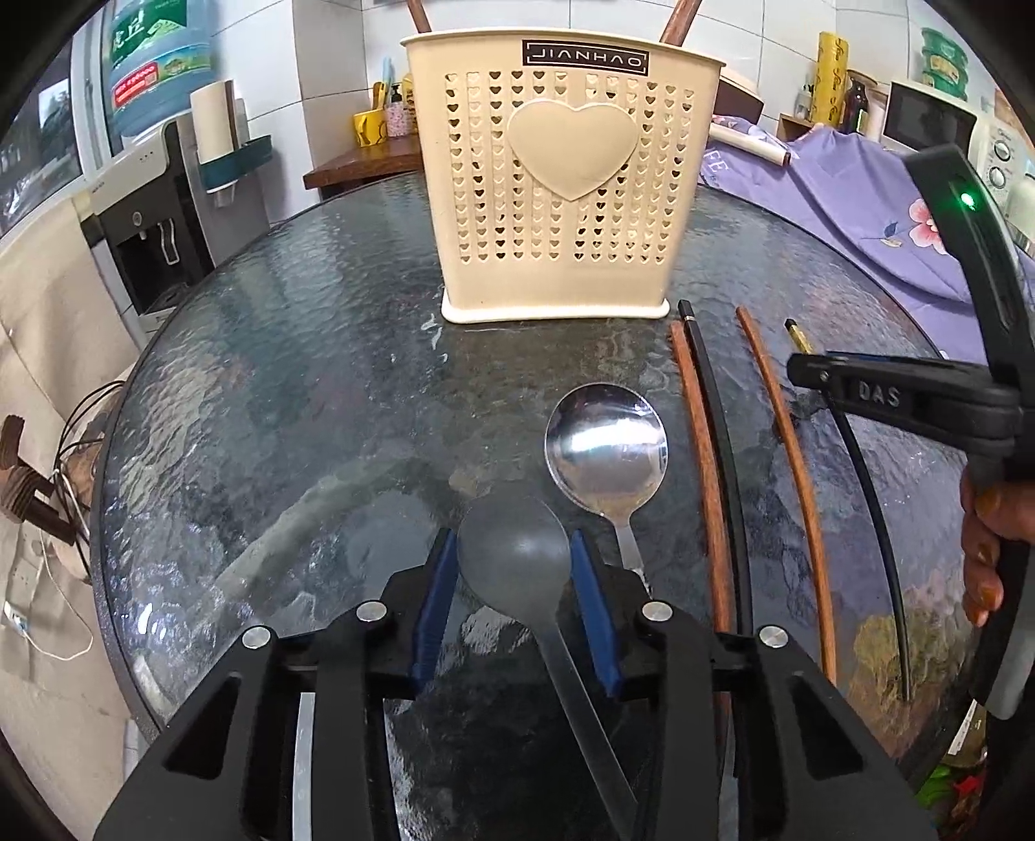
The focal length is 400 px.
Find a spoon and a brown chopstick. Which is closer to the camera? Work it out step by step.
Spoon: pixel (605, 436), depth ≈ 13.4 cm
Brown chopstick: pixel (828, 646), depth ≈ 9.4 cm
Compare the depths: 9.4 < 13.4
Answer: brown chopstick
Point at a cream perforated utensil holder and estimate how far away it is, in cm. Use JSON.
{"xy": [562, 144], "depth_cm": 13.7}
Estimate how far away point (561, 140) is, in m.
0.135
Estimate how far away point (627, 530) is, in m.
0.131
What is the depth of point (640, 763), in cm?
8.3
